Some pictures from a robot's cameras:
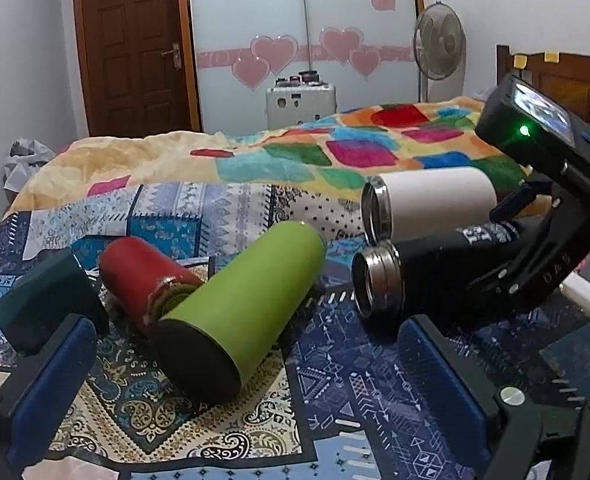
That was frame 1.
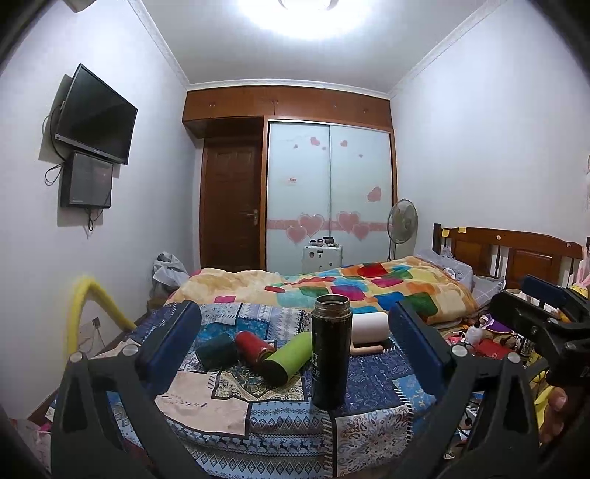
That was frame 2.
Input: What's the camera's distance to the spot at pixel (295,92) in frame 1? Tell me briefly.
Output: The depth is 173.9 centimetres.
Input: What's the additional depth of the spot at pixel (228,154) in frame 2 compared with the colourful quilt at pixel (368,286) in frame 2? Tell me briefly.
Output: The spot at pixel (228,154) in frame 2 sits 176.8 centimetres further back.
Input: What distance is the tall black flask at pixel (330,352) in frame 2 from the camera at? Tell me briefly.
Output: Maybe 30.6 centimetres.
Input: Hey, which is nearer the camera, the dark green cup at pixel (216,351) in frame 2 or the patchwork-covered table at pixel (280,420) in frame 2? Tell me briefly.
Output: The patchwork-covered table is closer to the camera.
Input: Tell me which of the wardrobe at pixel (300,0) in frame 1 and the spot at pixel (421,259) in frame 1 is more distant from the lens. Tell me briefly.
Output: The wardrobe at pixel (300,0) in frame 1 is deeper.
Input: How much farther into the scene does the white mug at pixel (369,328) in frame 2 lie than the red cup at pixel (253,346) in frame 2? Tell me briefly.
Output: The gap is 7.0 centimetres.
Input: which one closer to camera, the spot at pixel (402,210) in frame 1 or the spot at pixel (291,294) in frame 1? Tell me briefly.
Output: The nearer one is the spot at pixel (291,294) in frame 1.
